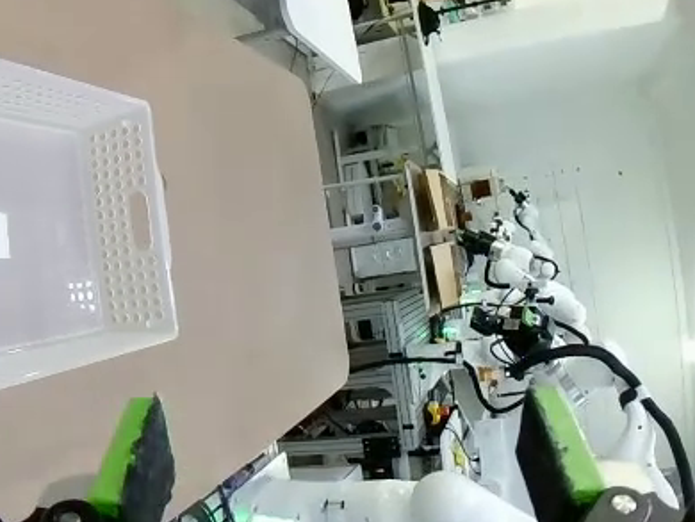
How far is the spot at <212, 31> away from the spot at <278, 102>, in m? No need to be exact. around 0.22 m
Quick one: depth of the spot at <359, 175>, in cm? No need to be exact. around 421 cm
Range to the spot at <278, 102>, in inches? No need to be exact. around 40 in
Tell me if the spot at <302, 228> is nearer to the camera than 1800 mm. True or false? true
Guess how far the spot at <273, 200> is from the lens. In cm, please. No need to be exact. around 95 cm
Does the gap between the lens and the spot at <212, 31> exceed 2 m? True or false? false
